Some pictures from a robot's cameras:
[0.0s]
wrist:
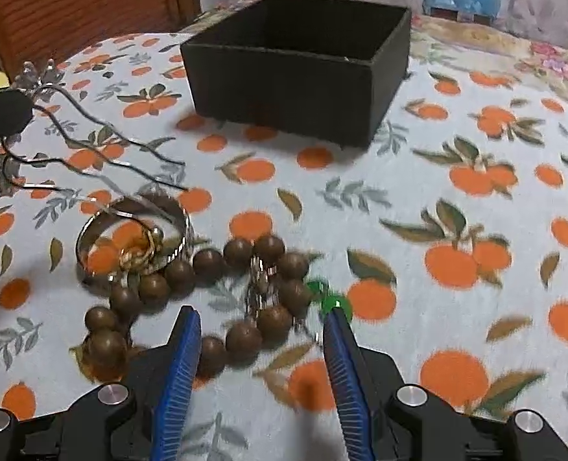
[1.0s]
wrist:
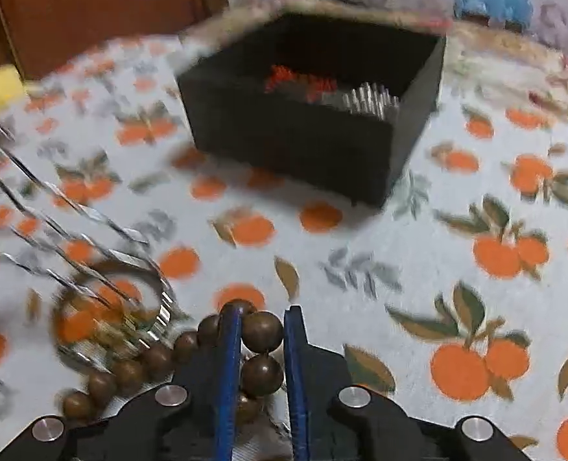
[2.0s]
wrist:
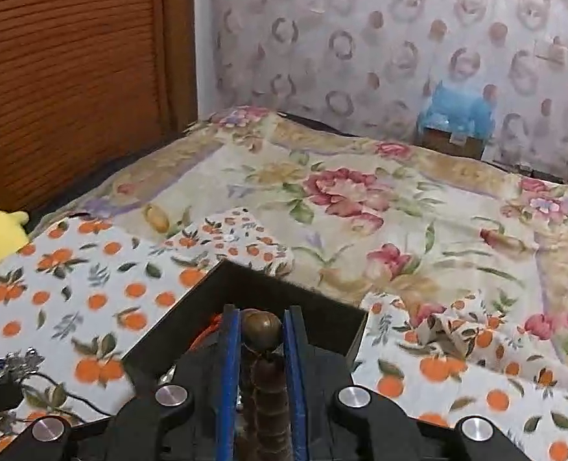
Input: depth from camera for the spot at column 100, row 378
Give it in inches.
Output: 11.3 inches
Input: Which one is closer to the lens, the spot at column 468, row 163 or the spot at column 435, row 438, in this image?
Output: the spot at column 435, row 438
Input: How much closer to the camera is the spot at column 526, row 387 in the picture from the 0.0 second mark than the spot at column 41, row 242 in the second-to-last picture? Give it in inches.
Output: 3.1 inches
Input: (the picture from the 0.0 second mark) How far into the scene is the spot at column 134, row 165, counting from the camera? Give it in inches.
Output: 9.5 inches
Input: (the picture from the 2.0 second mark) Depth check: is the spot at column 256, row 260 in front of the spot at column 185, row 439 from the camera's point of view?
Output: no
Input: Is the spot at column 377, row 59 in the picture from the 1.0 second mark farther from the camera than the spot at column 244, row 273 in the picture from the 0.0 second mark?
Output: yes
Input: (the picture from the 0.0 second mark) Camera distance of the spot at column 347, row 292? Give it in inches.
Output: 6.6 inches
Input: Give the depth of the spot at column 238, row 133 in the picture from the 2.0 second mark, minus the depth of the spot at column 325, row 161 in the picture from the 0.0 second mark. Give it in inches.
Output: 44.2 inches
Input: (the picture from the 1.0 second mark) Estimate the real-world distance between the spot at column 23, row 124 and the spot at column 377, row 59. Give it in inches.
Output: 12.6 inches
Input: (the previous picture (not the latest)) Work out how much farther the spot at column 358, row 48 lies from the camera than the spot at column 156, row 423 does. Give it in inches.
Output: 7.8 inches
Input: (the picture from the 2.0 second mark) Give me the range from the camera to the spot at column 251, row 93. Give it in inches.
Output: 88.2 inches
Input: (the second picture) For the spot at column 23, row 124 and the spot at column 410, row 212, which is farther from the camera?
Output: the spot at column 23, row 124
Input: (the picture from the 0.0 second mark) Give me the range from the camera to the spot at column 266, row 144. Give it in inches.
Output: 9.6 inches
